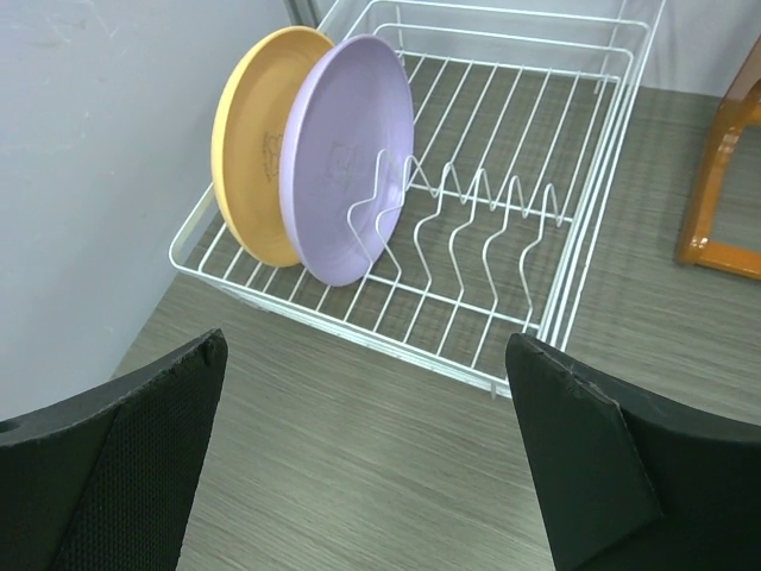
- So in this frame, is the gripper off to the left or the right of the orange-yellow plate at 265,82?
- right
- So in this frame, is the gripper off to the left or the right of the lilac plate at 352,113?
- right
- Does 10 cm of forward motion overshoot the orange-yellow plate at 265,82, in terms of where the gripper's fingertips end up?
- nope
